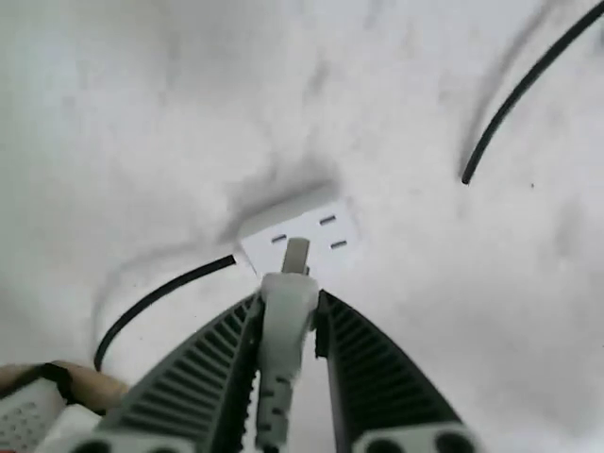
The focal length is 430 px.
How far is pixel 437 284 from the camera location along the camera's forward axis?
20.5 cm

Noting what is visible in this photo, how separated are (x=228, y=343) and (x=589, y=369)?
0.706 ft

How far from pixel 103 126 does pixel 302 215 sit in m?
0.091

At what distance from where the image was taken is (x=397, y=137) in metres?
0.170

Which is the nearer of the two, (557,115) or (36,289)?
(557,115)

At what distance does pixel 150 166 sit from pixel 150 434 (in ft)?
0.435

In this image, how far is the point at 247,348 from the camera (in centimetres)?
10.8

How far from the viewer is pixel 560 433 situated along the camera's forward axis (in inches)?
10.11

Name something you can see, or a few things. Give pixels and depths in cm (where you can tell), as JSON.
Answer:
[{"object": "black cable", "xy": [159, 293]}, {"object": "outlet socket", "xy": [305, 233]}, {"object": "white two-prong plug", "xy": [281, 349], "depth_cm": 11.3}]

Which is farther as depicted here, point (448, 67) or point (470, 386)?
point (470, 386)

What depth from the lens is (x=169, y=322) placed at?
9.24 inches

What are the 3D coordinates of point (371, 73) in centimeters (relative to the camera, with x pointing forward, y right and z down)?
(15.8, 2.9, -5.5)

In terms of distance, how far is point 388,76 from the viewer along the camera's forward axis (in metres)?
0.159

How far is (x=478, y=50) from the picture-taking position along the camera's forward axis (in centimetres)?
15.1

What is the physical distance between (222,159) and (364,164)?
60 mm

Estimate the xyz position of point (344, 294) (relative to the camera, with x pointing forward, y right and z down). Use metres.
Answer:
(0.213, 0.026, 0.037)

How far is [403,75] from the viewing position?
15.8 cm
